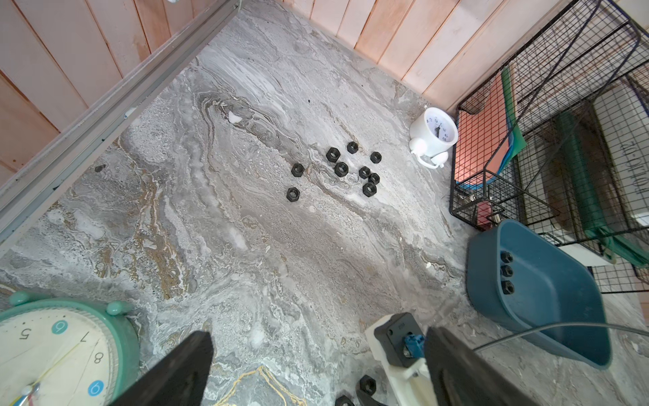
| the nut seen at [332, 154] along-axis offset from fingertips | 320 mm |
| the nut seen at [332, 154] lateral position vs fingertips | 24 mm to the right |
